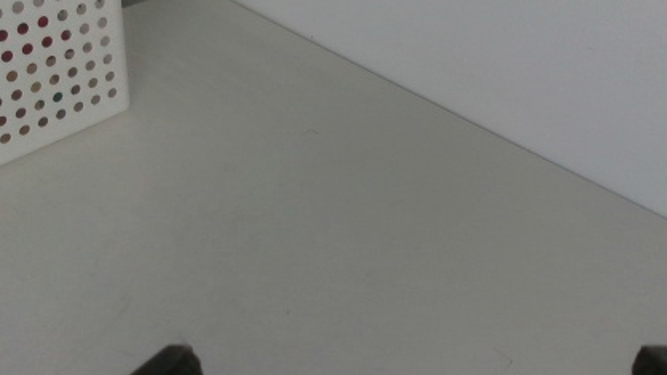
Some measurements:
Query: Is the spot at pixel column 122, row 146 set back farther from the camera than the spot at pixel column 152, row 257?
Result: yes
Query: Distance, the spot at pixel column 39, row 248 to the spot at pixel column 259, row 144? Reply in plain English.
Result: 19.4 cm
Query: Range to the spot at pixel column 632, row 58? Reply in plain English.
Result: Around 52.4 cm.
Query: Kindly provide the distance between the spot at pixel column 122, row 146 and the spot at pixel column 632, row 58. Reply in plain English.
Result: Roughly 40.4 cm.
